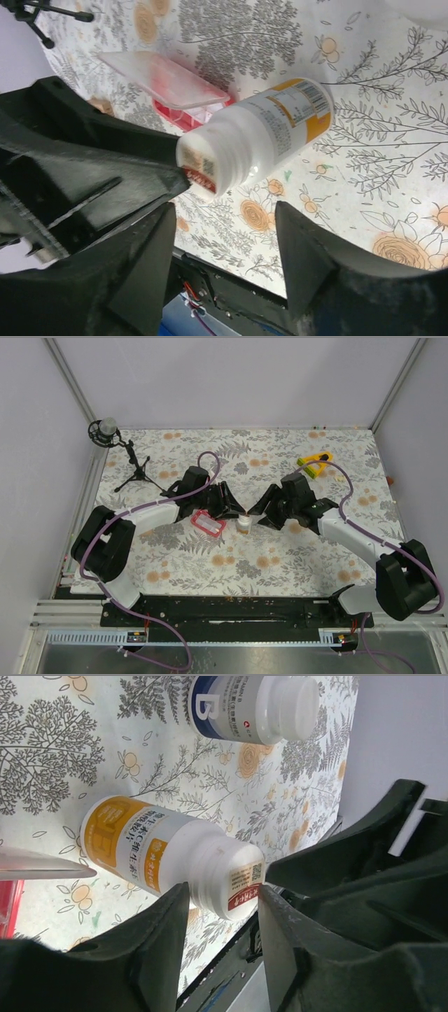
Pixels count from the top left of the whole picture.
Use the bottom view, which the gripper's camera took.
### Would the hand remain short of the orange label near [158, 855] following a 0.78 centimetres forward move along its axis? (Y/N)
Y.

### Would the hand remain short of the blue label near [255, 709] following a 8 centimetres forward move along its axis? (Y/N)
Y.

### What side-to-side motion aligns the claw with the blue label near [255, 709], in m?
0.020 to the right

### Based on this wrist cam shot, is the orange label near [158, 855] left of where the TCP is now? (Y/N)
Y.

